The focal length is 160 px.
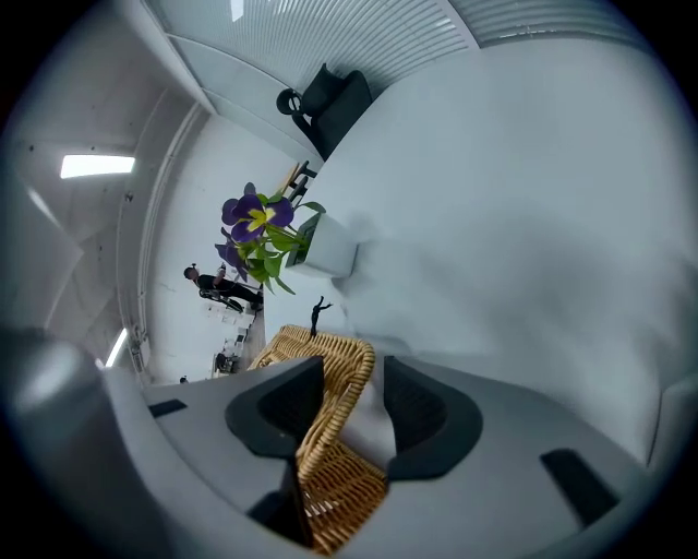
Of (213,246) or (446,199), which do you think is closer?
(446,199)

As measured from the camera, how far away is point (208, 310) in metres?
3.144

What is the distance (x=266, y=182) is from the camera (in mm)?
2655

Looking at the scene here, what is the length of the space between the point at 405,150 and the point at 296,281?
0.322m

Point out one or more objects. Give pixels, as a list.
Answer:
- wicker lid (333, 480)

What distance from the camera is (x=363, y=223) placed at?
0.230 meters

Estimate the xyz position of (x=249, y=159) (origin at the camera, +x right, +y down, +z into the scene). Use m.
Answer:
(-1.882, -2.130, 2.320)

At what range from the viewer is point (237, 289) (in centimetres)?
261.9

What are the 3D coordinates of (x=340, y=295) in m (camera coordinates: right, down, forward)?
(-0.016, 0.023, 0.216)

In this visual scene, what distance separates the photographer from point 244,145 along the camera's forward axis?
84.82 inches

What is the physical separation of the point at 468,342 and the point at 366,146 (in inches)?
16.69

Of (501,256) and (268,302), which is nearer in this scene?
(501,256)

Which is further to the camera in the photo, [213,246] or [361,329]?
[213,246]

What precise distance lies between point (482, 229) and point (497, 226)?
12 mm

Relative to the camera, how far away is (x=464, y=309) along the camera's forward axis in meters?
0.105

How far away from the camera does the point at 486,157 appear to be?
11.4 cm

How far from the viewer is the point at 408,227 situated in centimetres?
16.7

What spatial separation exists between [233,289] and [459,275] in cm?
331.7
